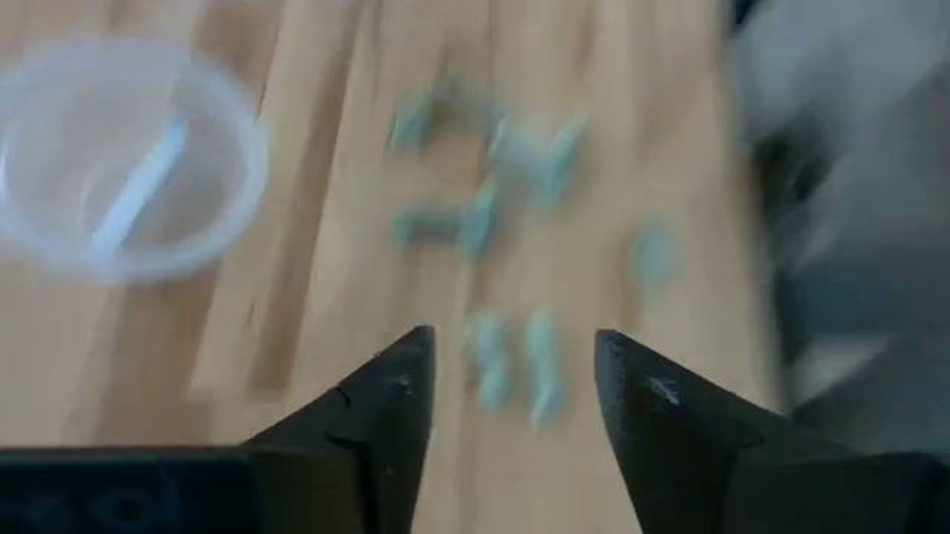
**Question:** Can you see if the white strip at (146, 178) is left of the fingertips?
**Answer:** yes

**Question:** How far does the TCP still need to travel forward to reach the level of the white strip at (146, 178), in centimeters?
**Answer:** 14.3

